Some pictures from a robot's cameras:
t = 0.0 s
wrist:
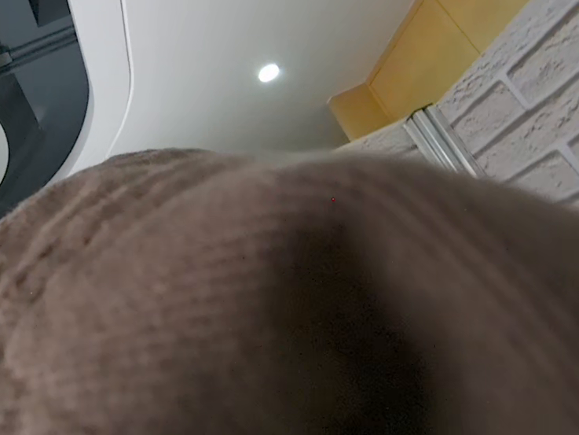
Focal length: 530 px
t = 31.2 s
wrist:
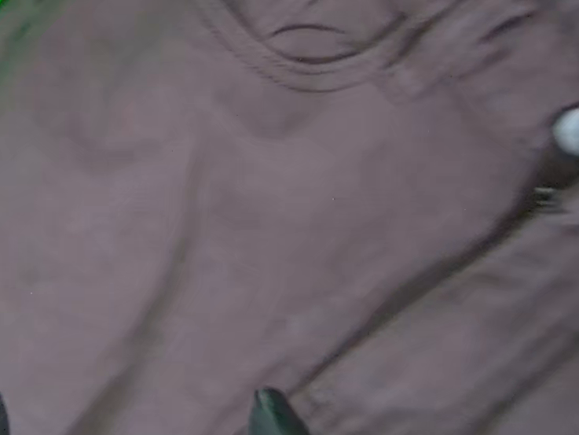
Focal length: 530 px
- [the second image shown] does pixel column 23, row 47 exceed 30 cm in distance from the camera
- no
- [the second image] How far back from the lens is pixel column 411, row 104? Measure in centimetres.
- 22.6 cm
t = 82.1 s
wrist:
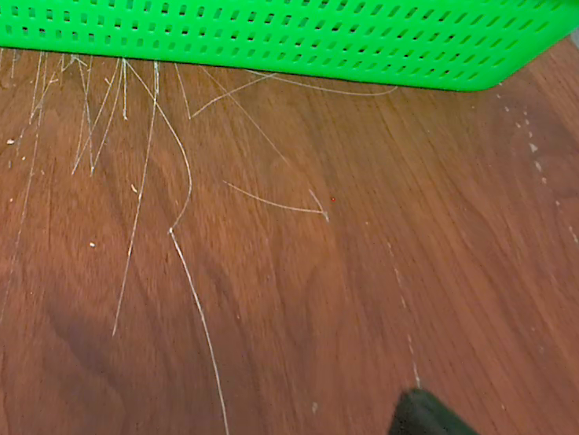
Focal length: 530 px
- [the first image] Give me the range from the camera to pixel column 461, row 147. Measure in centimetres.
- 83.6 cm
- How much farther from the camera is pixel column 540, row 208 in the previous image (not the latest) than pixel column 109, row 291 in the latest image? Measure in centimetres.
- 3.2 cm
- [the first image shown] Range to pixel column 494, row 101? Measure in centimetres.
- 74.9 cm
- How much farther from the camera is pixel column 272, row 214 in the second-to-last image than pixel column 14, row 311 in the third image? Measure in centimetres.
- 6.9 cm
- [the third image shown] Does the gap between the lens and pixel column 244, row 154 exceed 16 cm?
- yes
